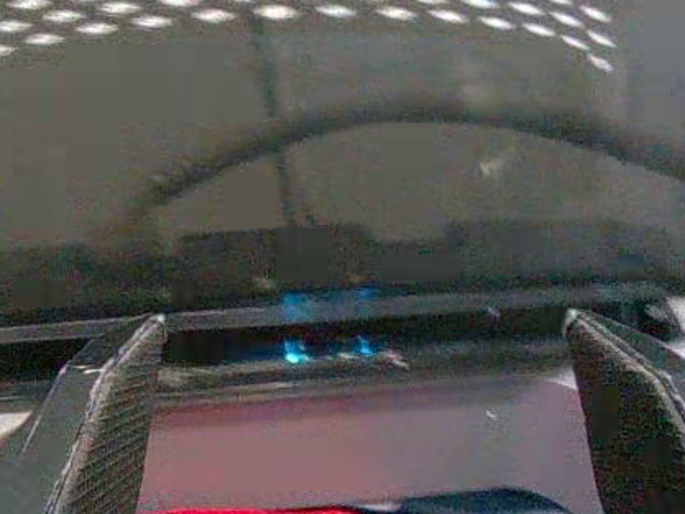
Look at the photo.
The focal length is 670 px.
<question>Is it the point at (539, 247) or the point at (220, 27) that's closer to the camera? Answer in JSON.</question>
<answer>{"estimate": "point at (220, 27)"}</answer>
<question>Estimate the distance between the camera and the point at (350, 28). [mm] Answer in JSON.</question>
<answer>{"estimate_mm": 251}</answer>
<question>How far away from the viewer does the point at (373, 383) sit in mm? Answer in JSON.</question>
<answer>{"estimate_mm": 289}</answer>
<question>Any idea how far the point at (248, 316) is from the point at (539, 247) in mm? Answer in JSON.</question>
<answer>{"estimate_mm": 130}</answer>
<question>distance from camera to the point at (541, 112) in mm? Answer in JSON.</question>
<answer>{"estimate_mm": 276}</answer>
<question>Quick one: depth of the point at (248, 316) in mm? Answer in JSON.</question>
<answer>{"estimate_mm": 278}</answer>
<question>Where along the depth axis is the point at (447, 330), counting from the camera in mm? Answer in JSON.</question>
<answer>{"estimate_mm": 296}</answer>
